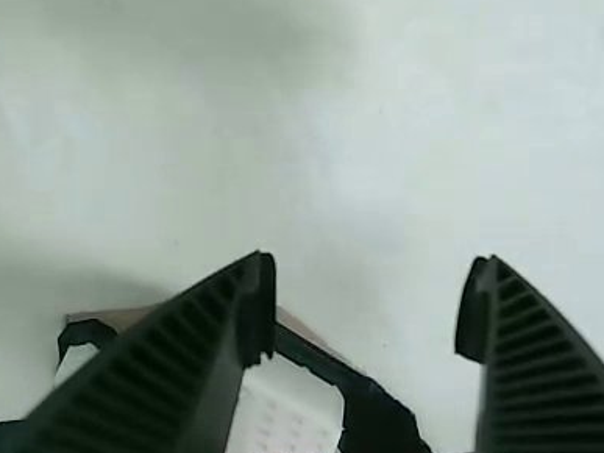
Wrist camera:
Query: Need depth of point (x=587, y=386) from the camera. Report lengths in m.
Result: 0.094 m
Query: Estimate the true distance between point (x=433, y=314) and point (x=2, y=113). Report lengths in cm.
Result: 13.8 cm
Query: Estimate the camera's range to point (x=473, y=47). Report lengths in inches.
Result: 6.2 in
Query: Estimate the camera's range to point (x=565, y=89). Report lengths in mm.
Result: 162 mm
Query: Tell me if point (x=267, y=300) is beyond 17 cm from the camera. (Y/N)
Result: N
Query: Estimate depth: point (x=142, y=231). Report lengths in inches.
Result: 8.5 in
